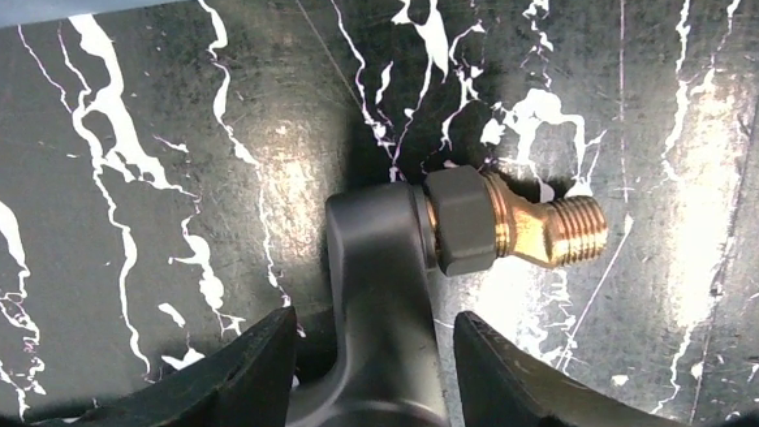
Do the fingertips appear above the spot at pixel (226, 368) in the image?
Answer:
Yes.
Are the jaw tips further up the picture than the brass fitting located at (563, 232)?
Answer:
No.
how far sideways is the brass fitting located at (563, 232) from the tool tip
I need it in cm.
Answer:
Something like 5.2 cm right.
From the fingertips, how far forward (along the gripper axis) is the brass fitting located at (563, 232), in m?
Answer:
About 0.014 m.
